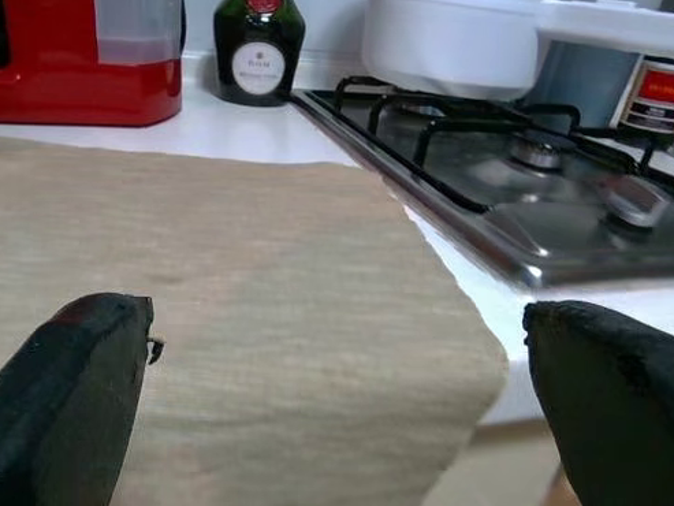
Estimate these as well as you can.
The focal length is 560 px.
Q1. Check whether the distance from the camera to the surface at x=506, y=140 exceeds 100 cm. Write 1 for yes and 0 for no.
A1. 0

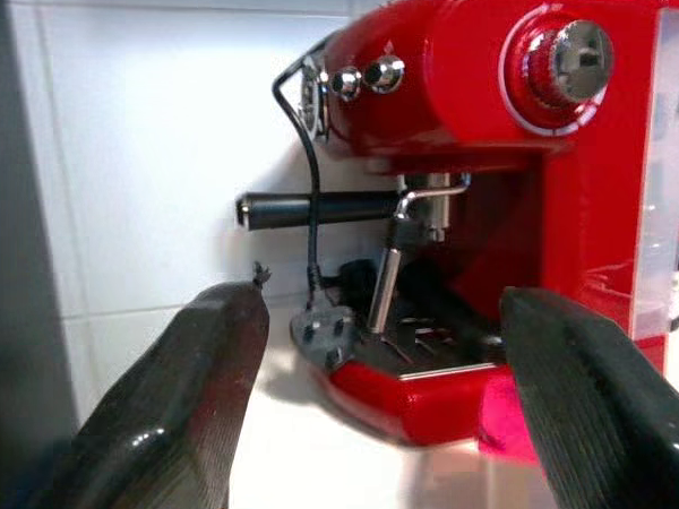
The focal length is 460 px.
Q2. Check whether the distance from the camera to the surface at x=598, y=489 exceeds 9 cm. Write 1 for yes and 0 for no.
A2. 0

